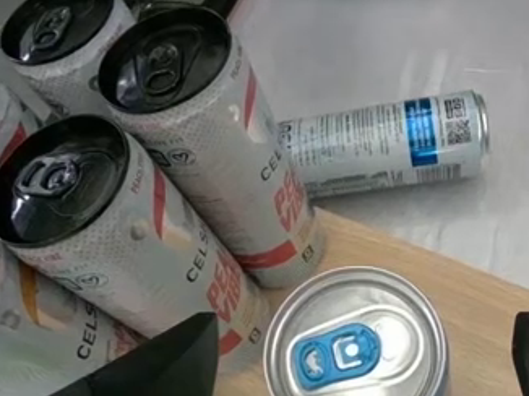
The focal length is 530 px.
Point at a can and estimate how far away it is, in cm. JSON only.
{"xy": [180, 90], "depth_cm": 18.9}
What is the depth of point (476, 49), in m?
0.43
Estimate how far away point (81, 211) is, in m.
0.17
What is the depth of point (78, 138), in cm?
18.6
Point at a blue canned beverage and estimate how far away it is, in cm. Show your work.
Pixel: (357, 349)
Opposite edges: (267, 379), (448, 372)
Size in pixels = √((448 - 267)² + (379 - 372)²) = 181 px
Real size ≈ 4.9 cm
Distance from the camera = focal length · real size / size in pixels = 530 · 4.9 / 181 = 14.3 cm
